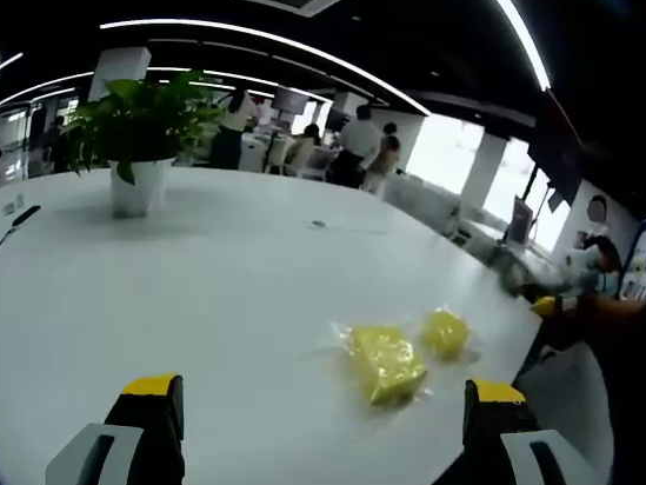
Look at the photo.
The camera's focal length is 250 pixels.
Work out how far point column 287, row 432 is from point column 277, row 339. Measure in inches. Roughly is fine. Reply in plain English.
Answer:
From point column 287, row 432 to point column 277, row 339 it is 5 in.
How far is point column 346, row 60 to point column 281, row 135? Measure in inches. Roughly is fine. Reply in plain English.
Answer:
Going straight from point column 346, row 60 to point column 281, row 135 covers 77 in.
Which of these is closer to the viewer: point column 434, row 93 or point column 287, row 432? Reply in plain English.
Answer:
In the comparison between point column 434, row 93 and point column 287, row 432, the closer to the camera is point column 287, row 432.
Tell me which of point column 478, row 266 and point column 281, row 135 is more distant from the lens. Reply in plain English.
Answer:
Of point column 478, row 266 and point column 281, row 135, the one sitting further away is point column 281, row 135.
